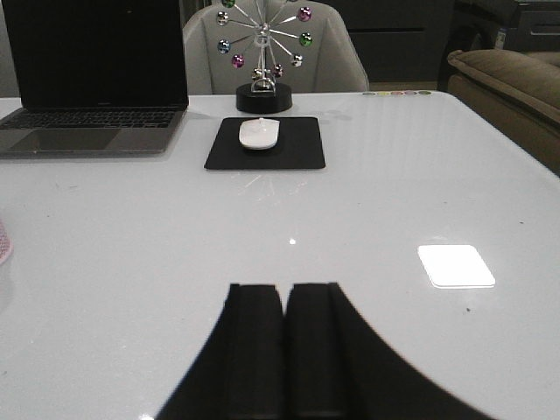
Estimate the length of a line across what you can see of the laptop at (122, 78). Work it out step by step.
True size ≈ 29.7 cm
Edges: (17, 78), (185, 78)
Apparent size = 185 - 17 = 168 px
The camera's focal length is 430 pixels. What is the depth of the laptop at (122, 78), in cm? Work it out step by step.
Depth = focal length × true size / apparent size = 430 × 29.7 / 168 = 76.0 cm
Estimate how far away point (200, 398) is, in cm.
7.1
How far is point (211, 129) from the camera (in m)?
0.706
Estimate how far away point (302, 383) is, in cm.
8.1
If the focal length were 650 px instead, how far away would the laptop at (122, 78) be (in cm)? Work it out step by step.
Depth = focal length × true size / apparent size = 650 × 29.7 / 168 = 114.9 cm
